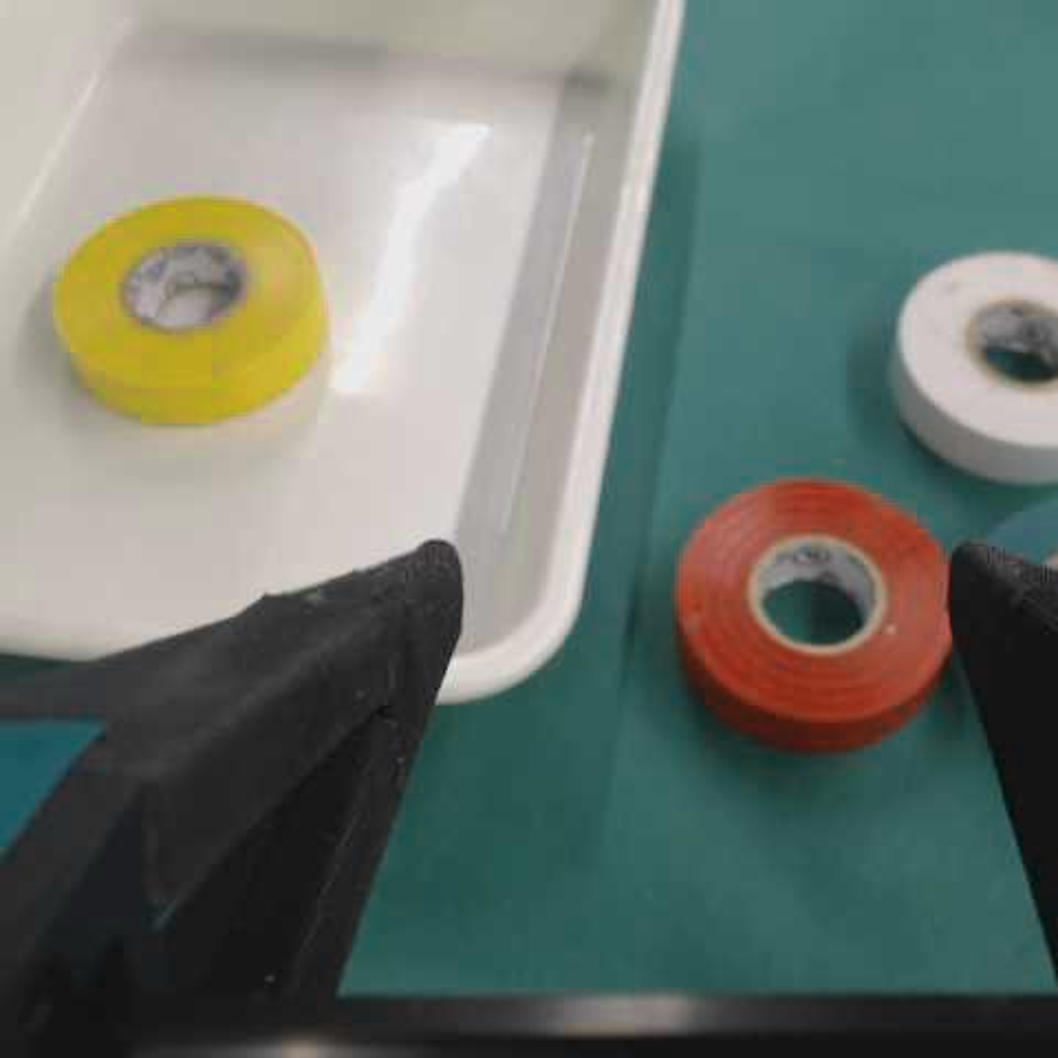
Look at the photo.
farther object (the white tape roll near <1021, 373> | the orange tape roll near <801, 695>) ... The white tape roll
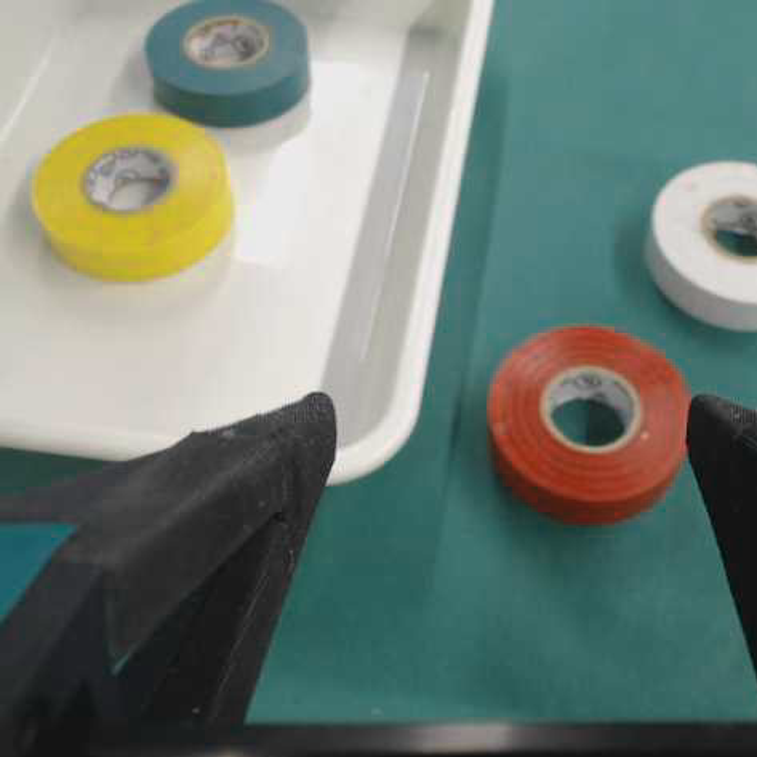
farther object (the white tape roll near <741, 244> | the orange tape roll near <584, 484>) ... The white tape roll
